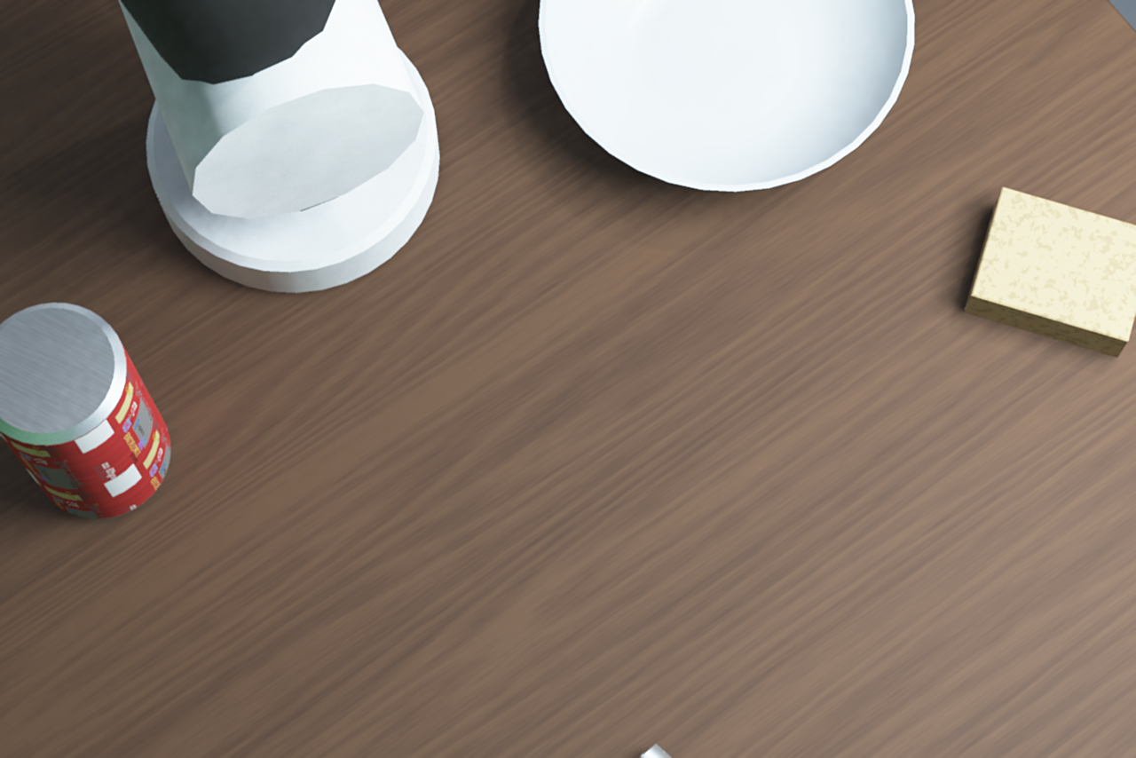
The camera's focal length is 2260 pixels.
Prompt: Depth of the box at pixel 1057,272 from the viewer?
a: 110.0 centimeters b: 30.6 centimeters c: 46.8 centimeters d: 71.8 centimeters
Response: a

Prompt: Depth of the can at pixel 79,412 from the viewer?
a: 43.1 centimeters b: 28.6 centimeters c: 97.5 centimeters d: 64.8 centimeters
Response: c

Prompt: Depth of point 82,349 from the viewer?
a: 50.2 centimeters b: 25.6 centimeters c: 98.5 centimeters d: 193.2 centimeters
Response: c

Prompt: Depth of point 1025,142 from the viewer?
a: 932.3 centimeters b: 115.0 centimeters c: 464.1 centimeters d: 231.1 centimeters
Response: b

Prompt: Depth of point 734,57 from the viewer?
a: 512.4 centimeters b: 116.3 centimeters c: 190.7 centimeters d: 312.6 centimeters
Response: b

